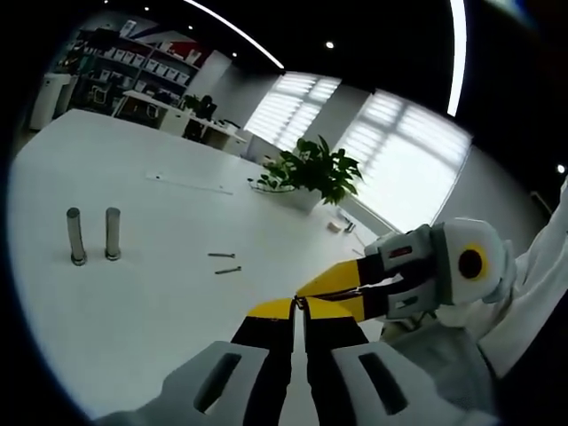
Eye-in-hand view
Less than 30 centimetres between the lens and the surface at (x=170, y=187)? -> no
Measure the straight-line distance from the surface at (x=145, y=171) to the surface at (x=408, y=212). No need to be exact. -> around 248 centimetres
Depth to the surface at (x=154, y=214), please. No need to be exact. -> around 27 centimetres
